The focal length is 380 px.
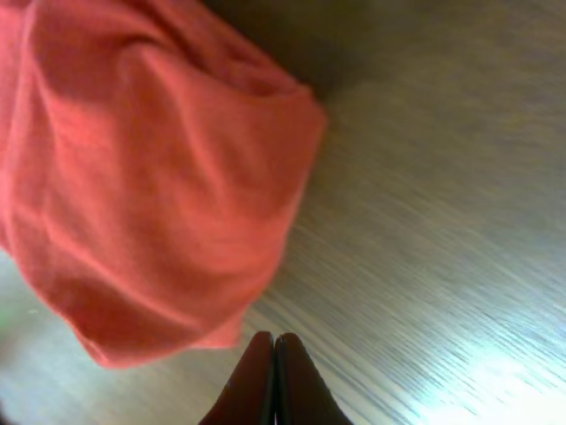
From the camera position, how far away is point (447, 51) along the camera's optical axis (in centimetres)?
11.7

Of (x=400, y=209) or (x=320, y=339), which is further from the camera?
(x=320, y=339)

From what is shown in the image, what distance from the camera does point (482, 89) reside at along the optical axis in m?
0.12

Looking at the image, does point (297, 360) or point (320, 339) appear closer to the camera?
point (297, 360)

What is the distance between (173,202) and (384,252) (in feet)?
0.26

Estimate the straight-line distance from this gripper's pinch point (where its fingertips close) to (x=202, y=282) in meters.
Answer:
0.05

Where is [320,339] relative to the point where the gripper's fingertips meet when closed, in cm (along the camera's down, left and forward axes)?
(2.2, -1.9, 7.6)

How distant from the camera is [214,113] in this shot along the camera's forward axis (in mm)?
122

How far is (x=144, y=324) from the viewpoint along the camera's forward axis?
0.467ft

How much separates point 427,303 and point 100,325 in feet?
0.41

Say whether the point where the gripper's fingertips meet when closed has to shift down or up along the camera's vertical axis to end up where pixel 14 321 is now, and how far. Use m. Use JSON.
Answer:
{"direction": "down", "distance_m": 0.053}

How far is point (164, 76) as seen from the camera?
12.8 centimetres

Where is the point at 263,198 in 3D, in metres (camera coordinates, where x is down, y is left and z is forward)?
(-0.004, 0.006, 0.126)

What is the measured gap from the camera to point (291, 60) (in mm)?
138

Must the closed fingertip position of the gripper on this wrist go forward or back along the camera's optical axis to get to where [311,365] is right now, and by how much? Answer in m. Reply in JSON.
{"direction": "back", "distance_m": 0.021}

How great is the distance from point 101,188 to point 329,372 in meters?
0.12

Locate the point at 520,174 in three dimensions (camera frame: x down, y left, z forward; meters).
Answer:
(-0.012, -0.073, 0.118)

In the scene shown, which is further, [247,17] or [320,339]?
[320,339]

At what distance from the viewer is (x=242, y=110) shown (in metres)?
0.12

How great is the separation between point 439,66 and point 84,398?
320 millimetres

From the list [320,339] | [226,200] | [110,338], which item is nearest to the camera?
[226,200]

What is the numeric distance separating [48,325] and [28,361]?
0.214 feet

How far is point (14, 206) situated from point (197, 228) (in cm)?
8.1

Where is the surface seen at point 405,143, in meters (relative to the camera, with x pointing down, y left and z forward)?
(-0.023, -0.041, 0.130)

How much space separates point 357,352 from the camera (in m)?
0.16

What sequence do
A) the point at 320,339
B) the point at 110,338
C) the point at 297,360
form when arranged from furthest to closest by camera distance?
the point at 320,339
the point at 110,338
the point at 297,360

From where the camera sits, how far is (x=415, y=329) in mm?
149
